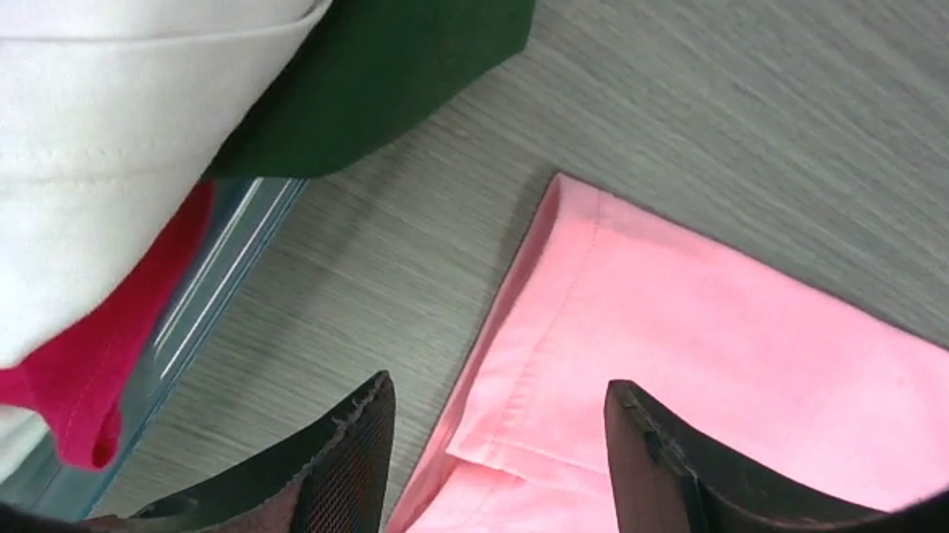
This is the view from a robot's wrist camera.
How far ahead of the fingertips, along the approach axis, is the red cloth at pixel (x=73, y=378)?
0.9 centimeters.
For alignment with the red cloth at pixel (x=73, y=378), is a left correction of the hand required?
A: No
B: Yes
B
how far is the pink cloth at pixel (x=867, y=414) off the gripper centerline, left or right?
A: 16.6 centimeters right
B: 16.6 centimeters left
A
